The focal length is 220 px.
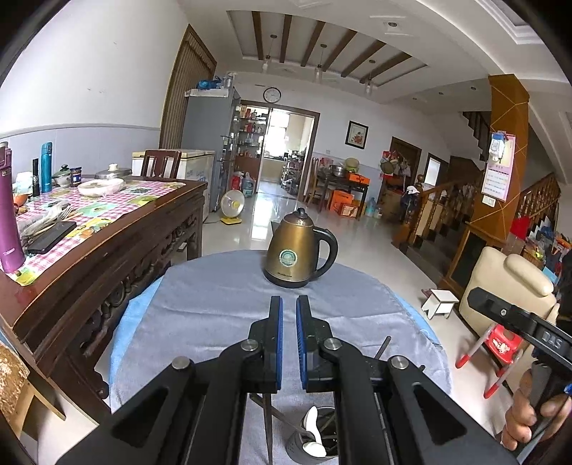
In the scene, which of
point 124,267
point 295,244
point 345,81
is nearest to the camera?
point 124,267

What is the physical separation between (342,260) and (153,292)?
2.127m

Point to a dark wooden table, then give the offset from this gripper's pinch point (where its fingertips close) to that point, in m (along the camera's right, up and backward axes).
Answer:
[107,236], offset (-0.358, 0.053, -0.205)

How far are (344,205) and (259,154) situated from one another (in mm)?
2132

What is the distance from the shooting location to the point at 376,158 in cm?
453.8

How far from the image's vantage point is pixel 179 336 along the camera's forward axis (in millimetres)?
412

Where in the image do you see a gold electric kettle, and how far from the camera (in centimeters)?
[299, 252], 64.3 centimeters

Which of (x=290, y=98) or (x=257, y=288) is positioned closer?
(x=257, y=288)

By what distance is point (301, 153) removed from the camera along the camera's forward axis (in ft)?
15.550

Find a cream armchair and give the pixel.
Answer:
(508, 286)

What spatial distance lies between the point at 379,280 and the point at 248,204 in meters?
2.521

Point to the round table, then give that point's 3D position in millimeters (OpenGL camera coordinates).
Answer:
[215,297], at (-192, -141, -564)

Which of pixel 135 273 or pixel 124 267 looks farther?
pixel 135 273

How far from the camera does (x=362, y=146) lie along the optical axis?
442.5 cm

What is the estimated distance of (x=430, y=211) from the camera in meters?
2.876

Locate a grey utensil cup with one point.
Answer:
[315, 442]

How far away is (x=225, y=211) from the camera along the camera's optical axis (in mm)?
2700

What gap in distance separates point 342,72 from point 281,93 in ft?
4.704

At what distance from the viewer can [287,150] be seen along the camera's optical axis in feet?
15.554

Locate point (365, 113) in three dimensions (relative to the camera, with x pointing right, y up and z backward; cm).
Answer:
(179.9, 298.6, -408.2)

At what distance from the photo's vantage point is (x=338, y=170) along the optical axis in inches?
152.66

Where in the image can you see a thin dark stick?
(268, 426)

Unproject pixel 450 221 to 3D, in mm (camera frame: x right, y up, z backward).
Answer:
(2809, 404, -2962)
